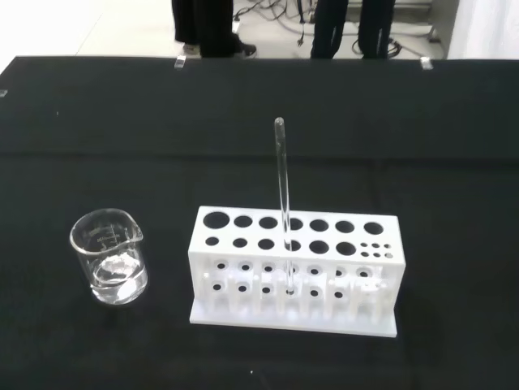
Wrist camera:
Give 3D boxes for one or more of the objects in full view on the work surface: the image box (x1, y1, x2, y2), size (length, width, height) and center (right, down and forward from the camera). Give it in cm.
1. white test tube rack: [189, 206, 405, 336]; [22.4, 9.6, 9.0]; [3.9, 8.6, 55.9] cm
2. glass beaker: [70, 209, 148, 305]; [6.7, 6.4, 9.9]; [-16.7, 7.5, 57.0] cm

